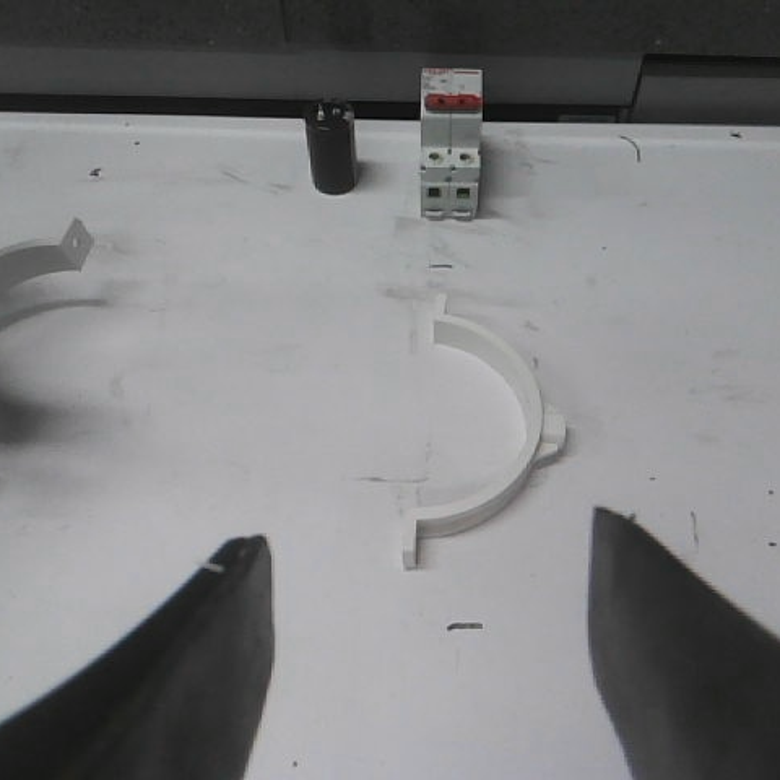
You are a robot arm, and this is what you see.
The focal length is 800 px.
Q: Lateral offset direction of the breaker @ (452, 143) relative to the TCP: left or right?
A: Right
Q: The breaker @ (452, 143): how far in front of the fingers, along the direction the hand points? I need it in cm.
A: 38.5cm
